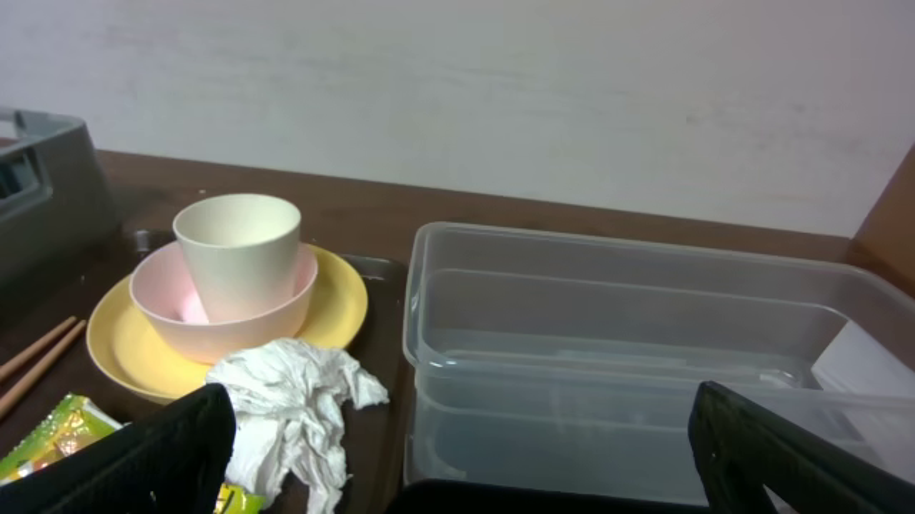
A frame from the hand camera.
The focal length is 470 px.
Q: Would a move to the left bring the gripper in line with the white cup? True or false?
A: True.
Q: how far in front of the tool tip is the white cup, along the approach
A rough figure will do.
A: 22 centimetres.
